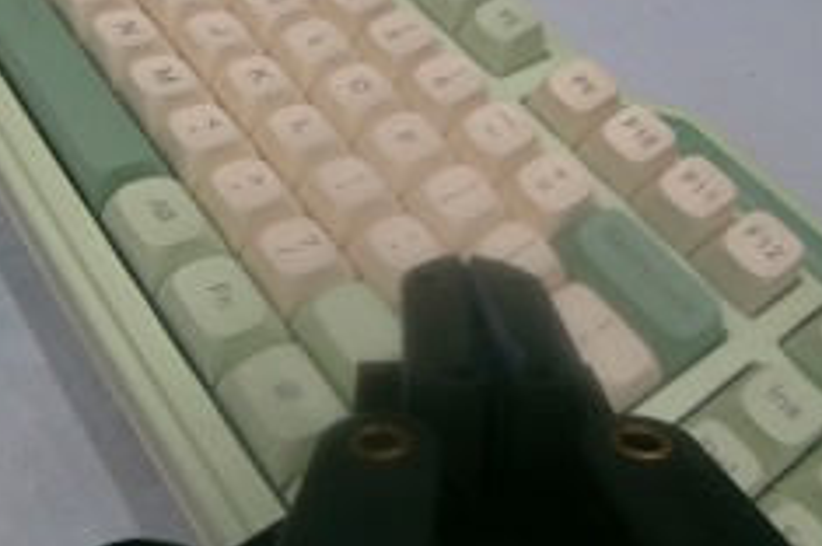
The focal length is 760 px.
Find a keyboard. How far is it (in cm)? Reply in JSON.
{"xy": [278, 113], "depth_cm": 17.0}
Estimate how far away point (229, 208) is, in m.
0.153
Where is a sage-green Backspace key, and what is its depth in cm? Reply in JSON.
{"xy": [638, 278], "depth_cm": 15.5}
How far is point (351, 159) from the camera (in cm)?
16.5
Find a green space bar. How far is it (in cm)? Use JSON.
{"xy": [92, 134], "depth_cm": 16.0}
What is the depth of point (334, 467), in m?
0.069
